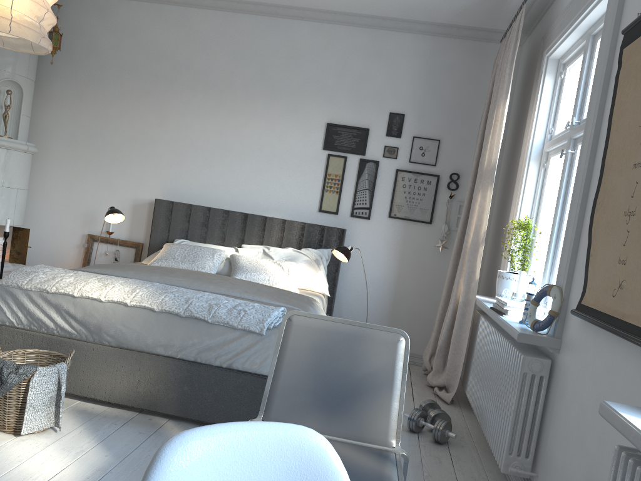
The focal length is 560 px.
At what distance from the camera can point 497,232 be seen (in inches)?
169

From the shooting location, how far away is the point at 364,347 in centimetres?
178

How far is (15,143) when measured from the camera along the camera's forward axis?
4.55 meters

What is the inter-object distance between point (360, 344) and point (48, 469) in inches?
52.1

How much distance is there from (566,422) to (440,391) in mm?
1762

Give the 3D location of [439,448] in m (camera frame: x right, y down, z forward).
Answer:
(0.63, 1.05, 2.95)

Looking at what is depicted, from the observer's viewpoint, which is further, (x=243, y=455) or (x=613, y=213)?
(x=613, y=213)

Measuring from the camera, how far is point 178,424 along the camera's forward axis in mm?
2720

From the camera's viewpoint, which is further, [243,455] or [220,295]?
[220,295]

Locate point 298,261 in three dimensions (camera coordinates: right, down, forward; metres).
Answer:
(-0.18, 0.09, 4.42)

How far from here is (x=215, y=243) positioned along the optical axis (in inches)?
187

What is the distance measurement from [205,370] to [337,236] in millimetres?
2170

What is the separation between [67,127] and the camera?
5.07 meters

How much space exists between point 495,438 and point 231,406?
4.25 ft

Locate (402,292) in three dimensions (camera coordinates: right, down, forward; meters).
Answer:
(0.70, 0.36, 4.74)

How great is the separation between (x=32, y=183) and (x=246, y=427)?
5152mm

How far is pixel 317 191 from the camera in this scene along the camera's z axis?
480cm

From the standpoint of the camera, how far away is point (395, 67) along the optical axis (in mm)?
4674

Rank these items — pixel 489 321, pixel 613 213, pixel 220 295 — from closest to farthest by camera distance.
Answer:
1. pixel 613 213
2. pixel 220 295
3. pixel 489 321

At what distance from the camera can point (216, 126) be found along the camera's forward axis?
16.0 ft

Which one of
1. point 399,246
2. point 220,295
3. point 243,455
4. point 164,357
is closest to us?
point 243,455

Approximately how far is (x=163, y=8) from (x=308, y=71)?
4.67 feet

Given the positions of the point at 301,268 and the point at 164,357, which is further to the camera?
the point at 301,268
